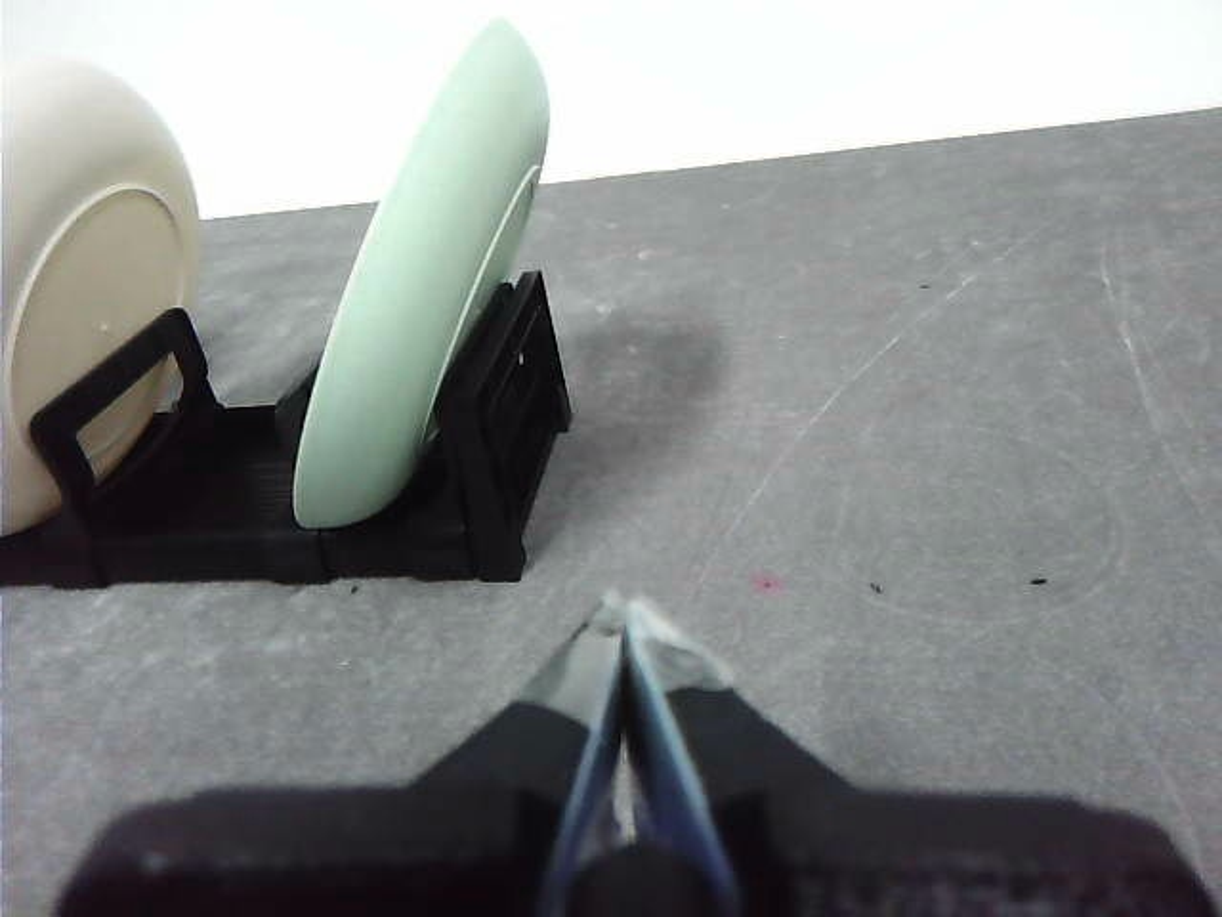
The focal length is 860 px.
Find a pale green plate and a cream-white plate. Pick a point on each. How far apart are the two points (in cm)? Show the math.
Pale green plate: pixel (411, 308), depth ≈ 24.2 cm
Cream-white plate: pixel (86, 268), depth ≈ 32.7 cm
Difference across the image ≈ 14.6 cm
Depth difference = 32.7 - 24.2 = 8.5 cm
Distance = √(difference across the image² + depth difference²) = √(14.6² + 8.5²) = 16.9 cm
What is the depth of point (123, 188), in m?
0.332
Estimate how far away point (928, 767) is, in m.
0.238
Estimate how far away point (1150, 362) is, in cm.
38.8
